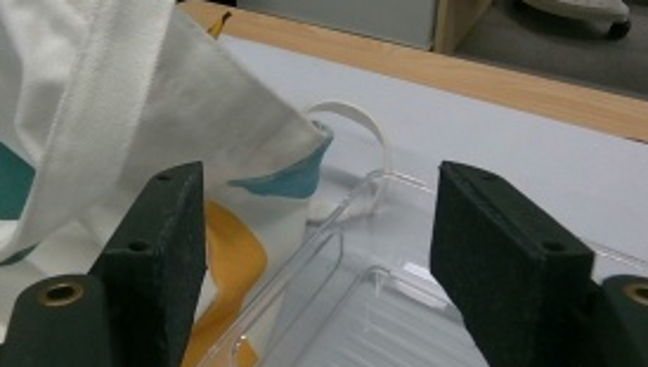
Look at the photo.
The spot at (448, 185) appears at a camera distance of 98mm.
Taking depth into account, the spot at (284, 86) and the spot at (266, 273) are 231mm apart.
The camera sees the spot at (284, 86) at a depth of 473mm.
Measured point to point, the spot at (639, 119) and the spot at (538, 129) are 104mm apart.
From where the picture was taken, the spot at (606, 121) is about 448mm away.
The camera is separated from the spot at (266, 273) by 290mm.
Measured point to point, the spot at (400, 159) and the spot at (606, 121) are 189mm apart.
